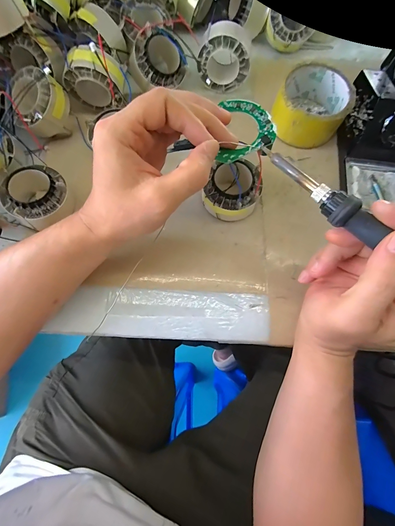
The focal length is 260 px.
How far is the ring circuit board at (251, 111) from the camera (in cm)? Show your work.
Edges: (234, 99), (234, 161)
Physical span ≈ 5.2 cm
Span in the image = 161 − 99 = 62 px
Distance = focal length × physical span / span in the image = 260 × 5.2 / 62 = 21.8 cm
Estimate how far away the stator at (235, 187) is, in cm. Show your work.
Edges: (237, 161), (236, 221)
Physical span ≈ 6.7 cm
Span in the image = √((237 − 236)² + (221 − 161)²) = 60 px
Distance = focal length × physical span / span in the image = 260 × 6.7 / 60 = 29.0 cm
